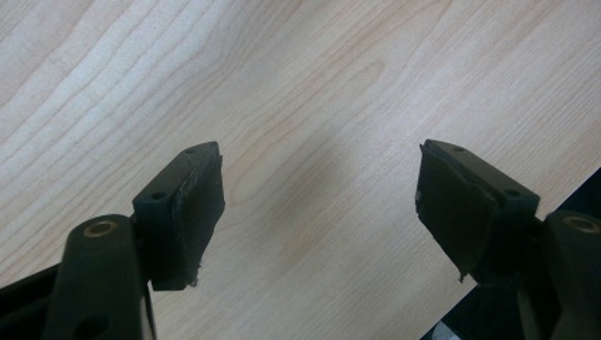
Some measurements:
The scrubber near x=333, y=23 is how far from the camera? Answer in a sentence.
I can't spot any scrubber.

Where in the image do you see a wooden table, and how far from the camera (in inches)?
x=298, y=106, 6.1 in

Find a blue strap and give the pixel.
I'd need a view that shows the blue strap, and this one doesn't.

